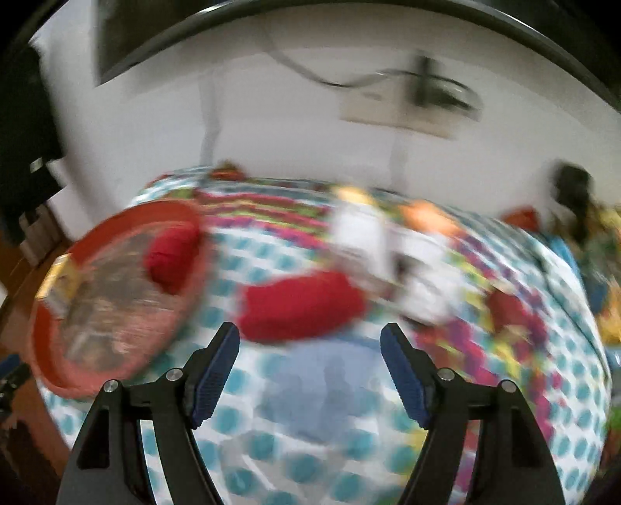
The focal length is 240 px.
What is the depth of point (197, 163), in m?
0.409
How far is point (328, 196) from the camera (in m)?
0.381
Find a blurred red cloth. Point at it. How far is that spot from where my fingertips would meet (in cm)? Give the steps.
Where the fingertips would meet: pixel (313, 337), depth ≈ 12.9 cm
Blurred red cloth: pixel (299, 303), depth ≈ 19.0 cm
Forward = object depth − fingertip depth = 19.0 − 12.9 = 6.1 cm
Right of the fingertips ≈ -1.0 cm
Down from the fingertips ≈ -1.1 cm
Straight-line distance = √(forward² + right² + down²) = √(6.1² + (-1.0)² + (-1.1)²) = 6.3 cm
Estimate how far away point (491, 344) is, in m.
0.182
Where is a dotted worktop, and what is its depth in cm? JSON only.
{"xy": [311, 447], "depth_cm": 14.1}
